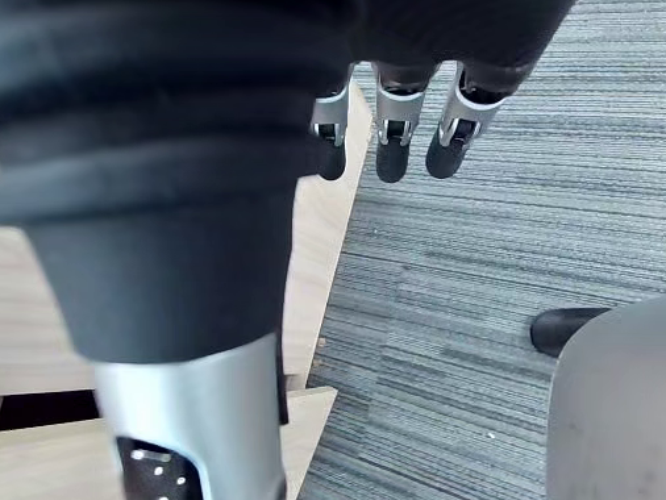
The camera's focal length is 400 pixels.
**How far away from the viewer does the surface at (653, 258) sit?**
19.4 inches

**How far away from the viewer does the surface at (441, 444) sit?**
21.2 inches

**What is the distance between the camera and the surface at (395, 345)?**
23.5 inches

